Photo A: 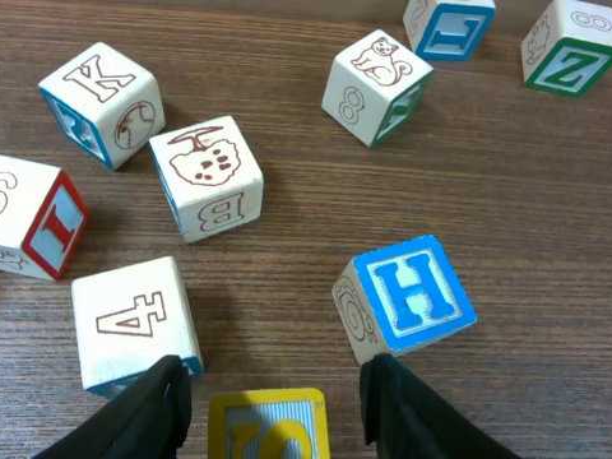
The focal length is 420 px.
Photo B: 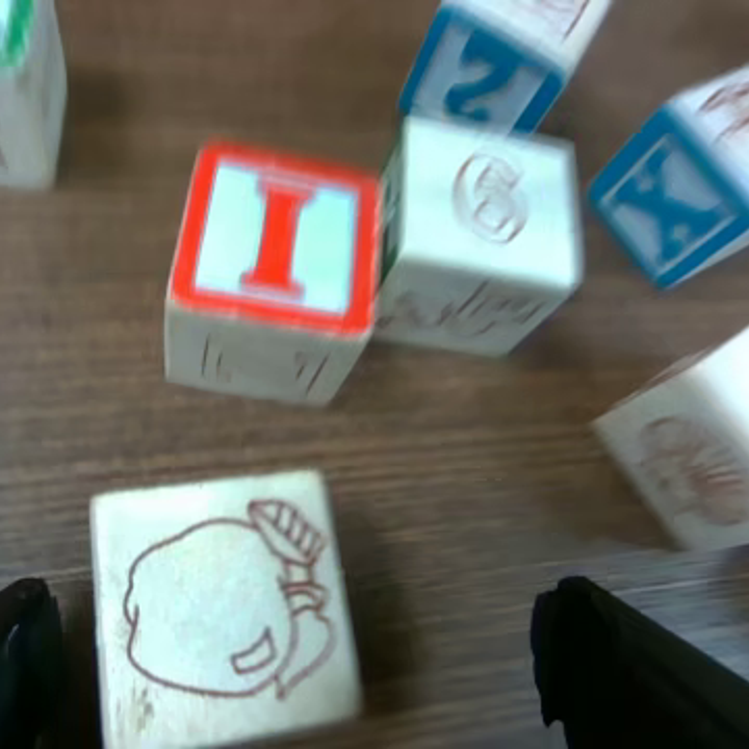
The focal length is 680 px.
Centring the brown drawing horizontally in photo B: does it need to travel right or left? Right
